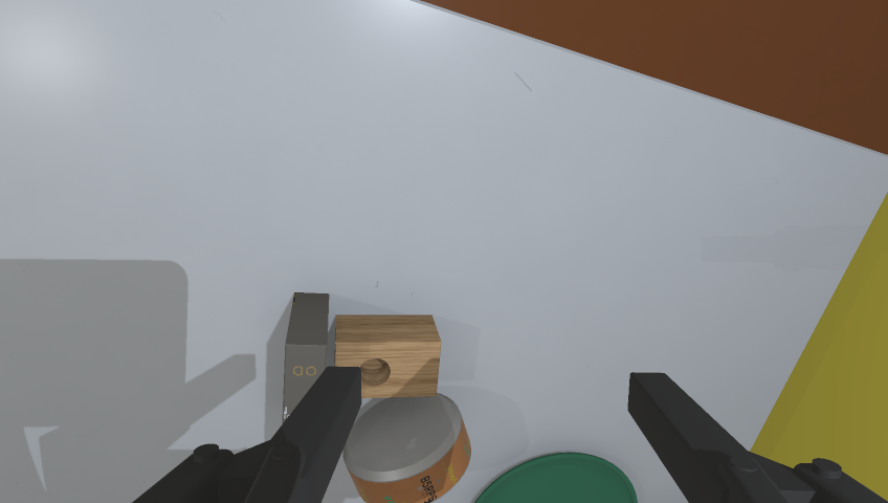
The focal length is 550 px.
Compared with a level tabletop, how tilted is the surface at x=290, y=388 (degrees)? 1
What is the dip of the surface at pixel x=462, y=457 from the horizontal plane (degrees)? 55
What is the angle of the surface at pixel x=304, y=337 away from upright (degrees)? 0
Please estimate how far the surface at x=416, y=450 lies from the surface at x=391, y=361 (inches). 2
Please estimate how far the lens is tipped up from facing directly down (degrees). 23
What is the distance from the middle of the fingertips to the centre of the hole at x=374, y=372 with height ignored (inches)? 4
